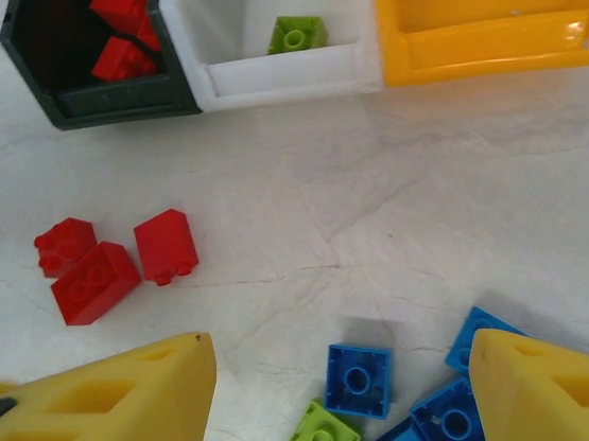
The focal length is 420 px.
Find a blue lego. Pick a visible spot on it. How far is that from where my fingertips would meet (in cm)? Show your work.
Where the fingertips would meet: pixel (341, 353), depth ~ 9.3 cm
Blue lego: pixel (358, 381), depth ~ 21.4 cm
Forward = object depth - fingertip depth = 21.4 - 9.3 = 12.1 cm
Right of the fingertips ~ 1.1 cm
Down from the fingertips ~ 6.0 cm
Straight-line distance = sqrt(forward**2 + right**2 + down**2) = sqrt(12.1**2 + 1.1**2 + 6.0**2) = 13.6 cm
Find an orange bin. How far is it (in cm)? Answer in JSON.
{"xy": [499, 36], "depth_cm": 20.9}
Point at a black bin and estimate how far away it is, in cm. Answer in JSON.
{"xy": [64, 100], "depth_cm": 29.5}
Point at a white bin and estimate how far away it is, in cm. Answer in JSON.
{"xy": [265, 78], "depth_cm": 24.4}
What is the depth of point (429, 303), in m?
0.23
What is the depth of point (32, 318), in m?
0.30
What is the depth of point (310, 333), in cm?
24.4
